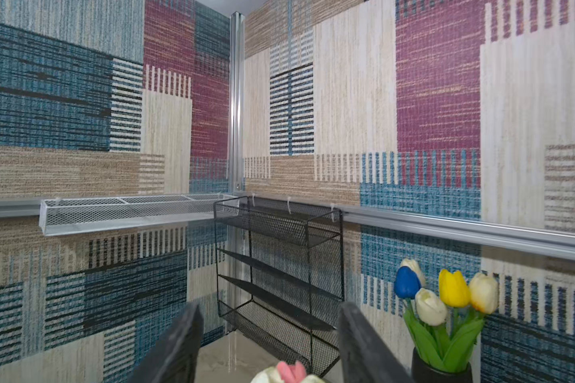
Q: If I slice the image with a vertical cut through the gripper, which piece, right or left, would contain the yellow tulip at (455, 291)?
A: Right.
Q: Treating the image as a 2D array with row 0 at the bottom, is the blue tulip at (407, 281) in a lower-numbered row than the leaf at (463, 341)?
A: No.
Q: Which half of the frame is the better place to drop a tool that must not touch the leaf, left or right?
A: Left.
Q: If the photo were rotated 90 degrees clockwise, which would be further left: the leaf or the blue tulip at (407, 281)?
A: The leaf.
